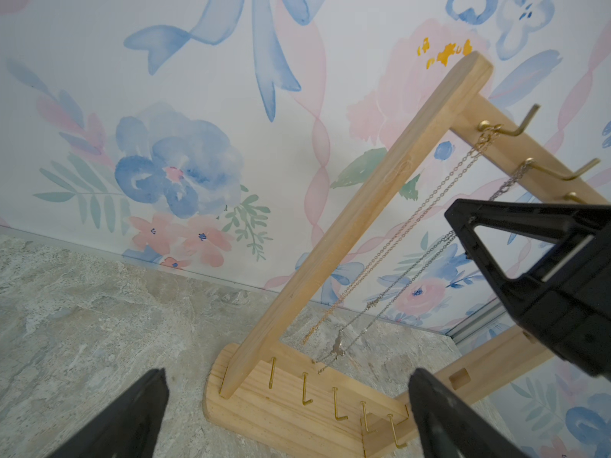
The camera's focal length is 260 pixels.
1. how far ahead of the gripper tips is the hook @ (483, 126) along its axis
That'd be 10.3 cm.
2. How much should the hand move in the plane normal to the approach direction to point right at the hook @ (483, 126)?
It's 11.8 cm right and 7.2 cm up in the gripper's frame.
